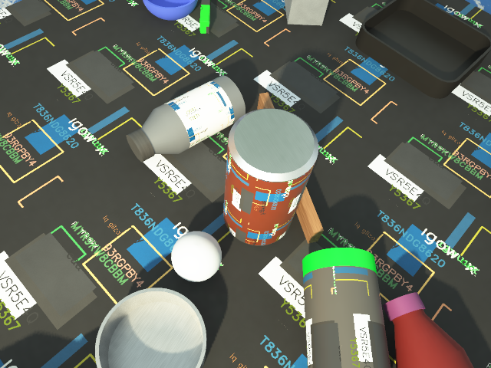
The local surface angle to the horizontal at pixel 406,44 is 0 degrees.
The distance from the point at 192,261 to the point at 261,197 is 8.1 cm.
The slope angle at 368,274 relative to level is 31 degrees.
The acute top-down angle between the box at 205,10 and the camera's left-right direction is 89 degrees.
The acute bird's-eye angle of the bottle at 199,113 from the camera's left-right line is 38 degrees.
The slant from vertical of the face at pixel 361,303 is 79 degrees.
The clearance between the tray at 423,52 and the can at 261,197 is 23.9 cm.
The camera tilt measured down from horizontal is 59 degrees.
